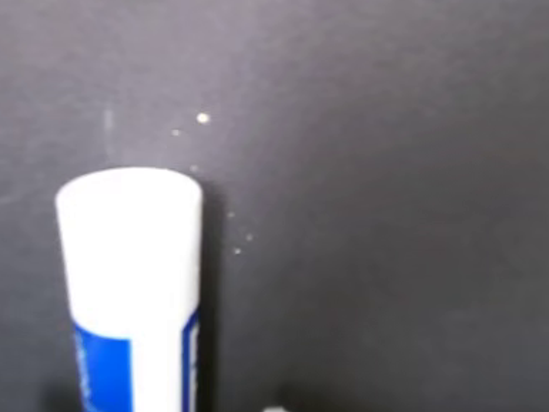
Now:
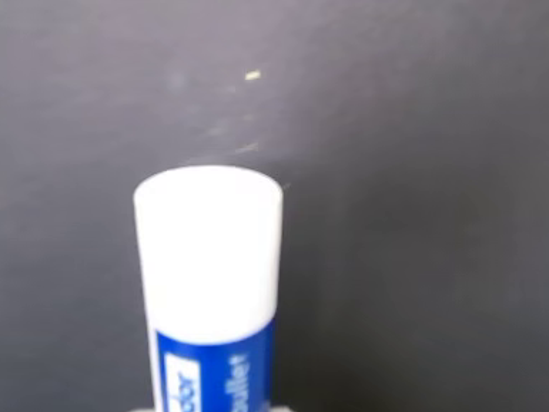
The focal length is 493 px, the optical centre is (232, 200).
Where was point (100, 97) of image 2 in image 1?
[19, 136]
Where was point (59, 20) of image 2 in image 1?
out of view
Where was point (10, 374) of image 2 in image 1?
out of view
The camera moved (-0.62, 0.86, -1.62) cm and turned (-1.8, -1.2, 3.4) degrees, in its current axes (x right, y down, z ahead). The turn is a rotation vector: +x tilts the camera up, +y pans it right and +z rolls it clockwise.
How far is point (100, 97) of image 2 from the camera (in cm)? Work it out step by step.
In image 1: (19, 136)
Lens distortion: small
With the camera's turn undone = (19, 136) rotated by (1.8, 1.2, -3.4) degrees = (26, 133)
Disparity in x = 26 − 100 = -74 px
Pixels from centre = 26 − 232 = -206 px
Depth = (focal length × move right − pixels from centre × move ahead) ÷ disparity = (493 × (-0.62) − (-206) × (-1.62)) ÷ (-74) = (-305.66 − 333.72) ÷ (-74) = -639.38 ÷ (-74) = 8.6 cm
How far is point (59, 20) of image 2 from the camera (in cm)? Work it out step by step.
In image 1: out of view, so can't triangulate
Estimated depth ≈ 8.3 cm
